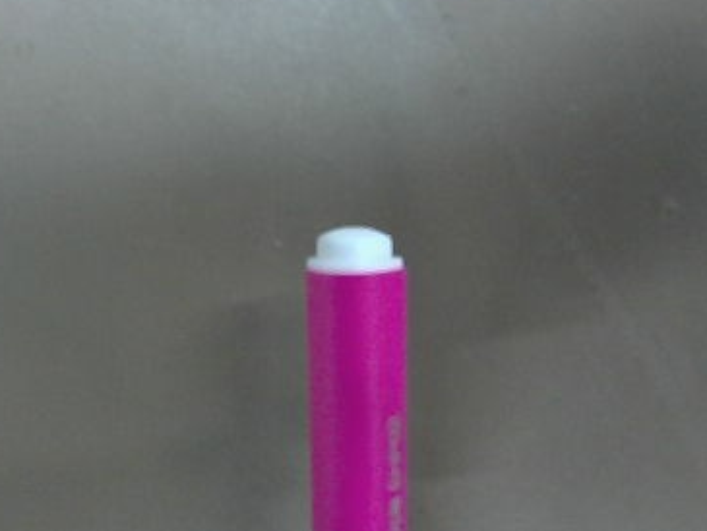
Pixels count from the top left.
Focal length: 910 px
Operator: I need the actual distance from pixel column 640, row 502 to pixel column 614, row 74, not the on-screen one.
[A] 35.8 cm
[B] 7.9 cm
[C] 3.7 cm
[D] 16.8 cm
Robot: B
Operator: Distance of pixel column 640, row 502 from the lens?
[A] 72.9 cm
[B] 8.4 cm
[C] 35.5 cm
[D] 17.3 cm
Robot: D
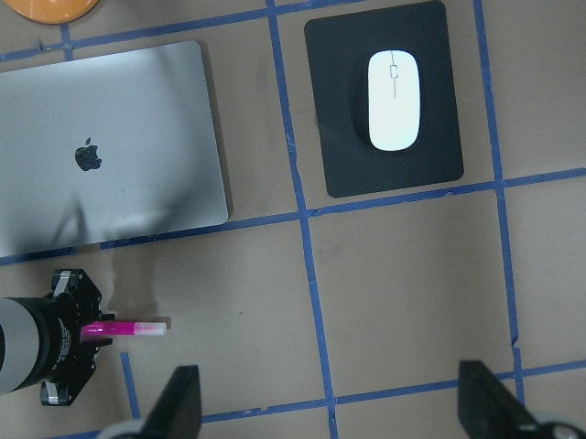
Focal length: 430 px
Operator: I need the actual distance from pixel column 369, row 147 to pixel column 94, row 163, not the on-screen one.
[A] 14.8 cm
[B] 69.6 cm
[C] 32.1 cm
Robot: C
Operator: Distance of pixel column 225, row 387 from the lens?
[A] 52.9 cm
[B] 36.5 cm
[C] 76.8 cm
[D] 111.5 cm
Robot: A
